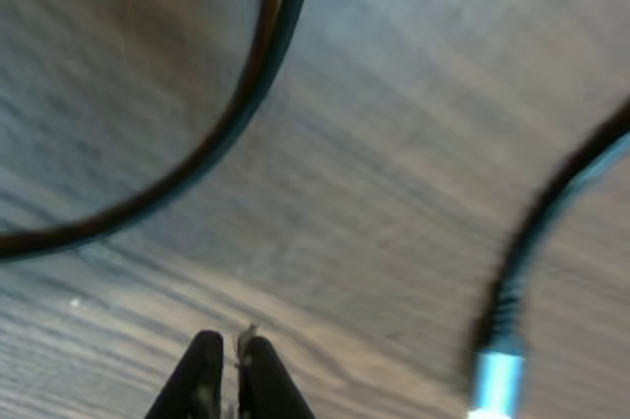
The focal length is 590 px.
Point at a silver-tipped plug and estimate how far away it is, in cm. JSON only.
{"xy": [499, 367], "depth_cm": 14.8}
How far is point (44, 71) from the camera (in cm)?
9.5
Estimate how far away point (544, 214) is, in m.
0.127
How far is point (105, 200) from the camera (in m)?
0.110
